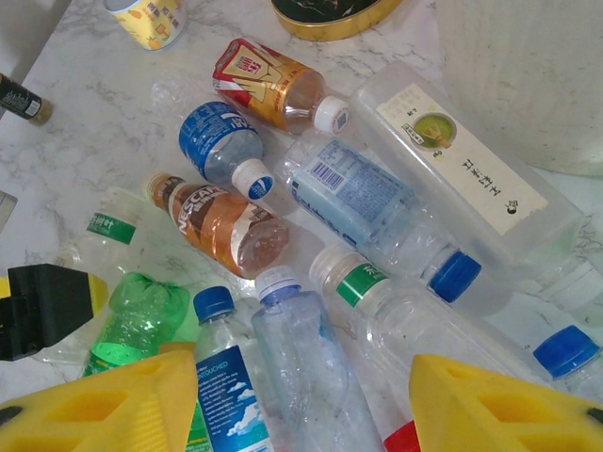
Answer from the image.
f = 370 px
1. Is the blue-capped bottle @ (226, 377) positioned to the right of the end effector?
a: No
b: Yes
a
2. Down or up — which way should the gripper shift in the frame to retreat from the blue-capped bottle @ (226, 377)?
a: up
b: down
a
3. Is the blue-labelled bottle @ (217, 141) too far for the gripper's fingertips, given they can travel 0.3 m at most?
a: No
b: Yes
a
